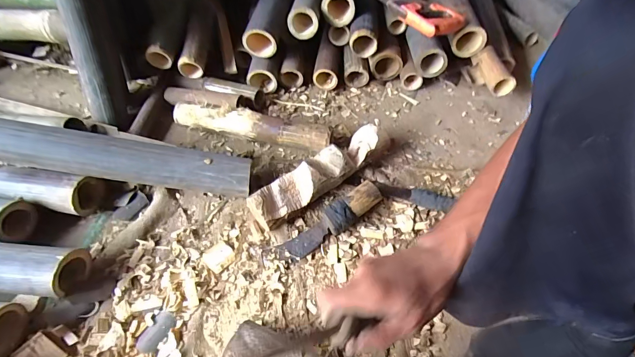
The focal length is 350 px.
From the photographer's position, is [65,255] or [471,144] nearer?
[65,255]

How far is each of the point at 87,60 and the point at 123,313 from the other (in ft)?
1.645

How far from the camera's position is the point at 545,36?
0.845 metres

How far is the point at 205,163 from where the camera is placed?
1.976 feet

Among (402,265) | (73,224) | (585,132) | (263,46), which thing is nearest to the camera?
(585,132)

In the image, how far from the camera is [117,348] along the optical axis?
484 mm

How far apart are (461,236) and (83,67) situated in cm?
76.6

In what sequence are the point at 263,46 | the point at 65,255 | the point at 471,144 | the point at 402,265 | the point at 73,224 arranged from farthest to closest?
the point at 263,46, the point at 471,144, the point at 73,224, the point at 65,255, the point at 402,265

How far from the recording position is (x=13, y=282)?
0.495 metres

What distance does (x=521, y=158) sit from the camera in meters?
0.264

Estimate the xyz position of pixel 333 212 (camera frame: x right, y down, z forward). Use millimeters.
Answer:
(27, 58, 583)

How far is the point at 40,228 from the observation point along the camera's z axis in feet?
1.968

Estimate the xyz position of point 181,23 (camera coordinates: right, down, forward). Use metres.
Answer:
(-0.352, -0.404, 0.894)

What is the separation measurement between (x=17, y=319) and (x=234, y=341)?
0.311 m

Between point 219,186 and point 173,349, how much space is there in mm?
258

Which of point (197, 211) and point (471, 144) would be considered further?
point (471, 144)

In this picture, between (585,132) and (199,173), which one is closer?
(585,132)

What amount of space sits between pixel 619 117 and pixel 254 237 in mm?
508

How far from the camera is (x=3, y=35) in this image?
0.717 m

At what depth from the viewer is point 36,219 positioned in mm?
596

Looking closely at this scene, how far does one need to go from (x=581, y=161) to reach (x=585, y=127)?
1.14 inches

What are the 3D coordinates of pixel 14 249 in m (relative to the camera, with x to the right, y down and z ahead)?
(-0.449, 0.106, 0.516)

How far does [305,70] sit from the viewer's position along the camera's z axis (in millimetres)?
861
